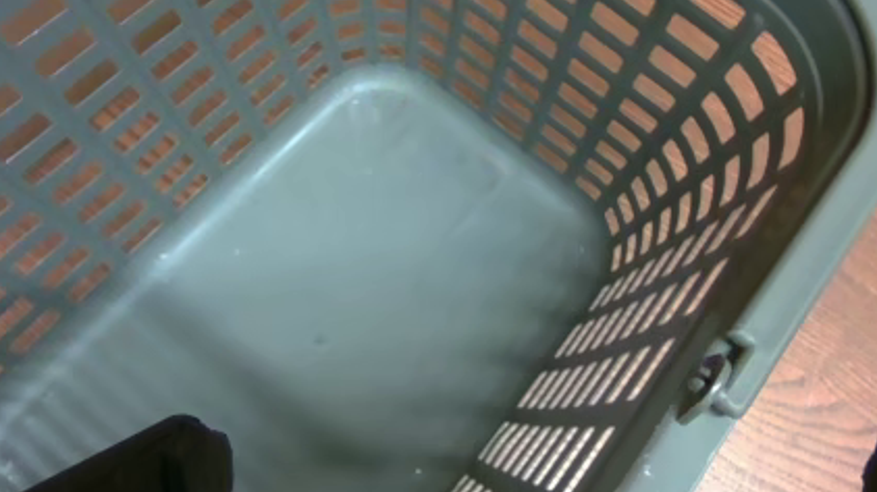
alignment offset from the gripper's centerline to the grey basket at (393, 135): left by 10.1 cm, down by 8.2 cm
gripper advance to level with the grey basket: 37.1 cm
